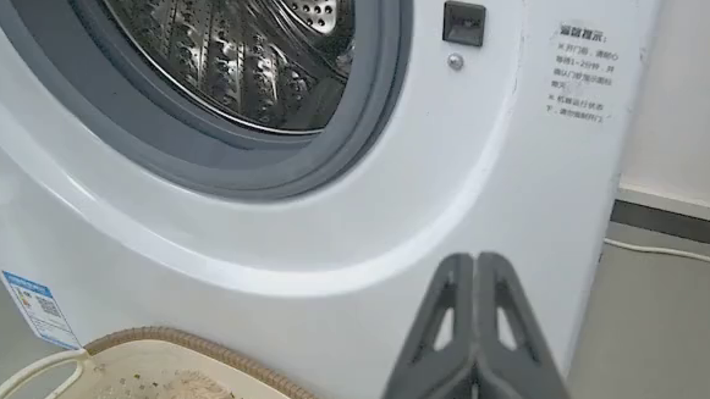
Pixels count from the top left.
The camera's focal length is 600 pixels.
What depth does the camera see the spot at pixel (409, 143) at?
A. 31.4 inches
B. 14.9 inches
B.
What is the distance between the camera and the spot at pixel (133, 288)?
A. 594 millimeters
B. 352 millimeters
A.
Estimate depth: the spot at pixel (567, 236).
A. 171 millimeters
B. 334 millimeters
B.
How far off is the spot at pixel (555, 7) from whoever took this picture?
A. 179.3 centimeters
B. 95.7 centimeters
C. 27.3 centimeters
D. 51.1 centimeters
C.
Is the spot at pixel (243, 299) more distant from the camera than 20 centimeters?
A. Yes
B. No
A.
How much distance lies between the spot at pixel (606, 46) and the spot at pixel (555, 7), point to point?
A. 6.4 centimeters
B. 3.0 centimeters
B.
